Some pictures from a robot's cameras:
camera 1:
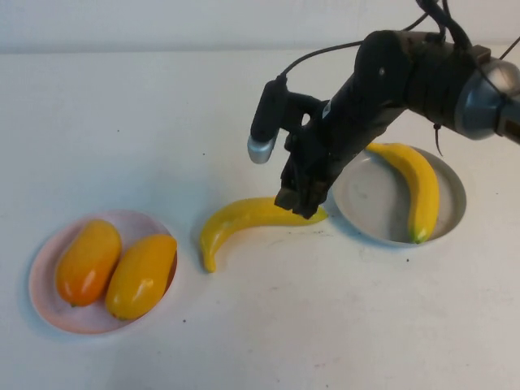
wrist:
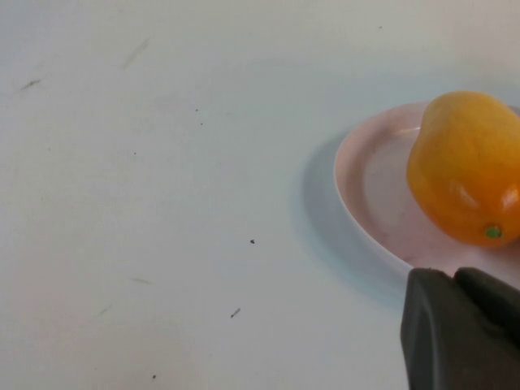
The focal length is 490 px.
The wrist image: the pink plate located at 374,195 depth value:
32.4 centimeters
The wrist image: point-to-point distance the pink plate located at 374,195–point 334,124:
8.8 centimeters
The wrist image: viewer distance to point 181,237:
29.9 centimeters
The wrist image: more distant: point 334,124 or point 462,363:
point 334,124
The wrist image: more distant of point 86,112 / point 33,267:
point 86,112
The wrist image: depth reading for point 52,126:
38.5 centimeters
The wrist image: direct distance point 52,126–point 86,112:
3.0 centimeters
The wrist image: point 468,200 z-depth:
25.2 centimeters
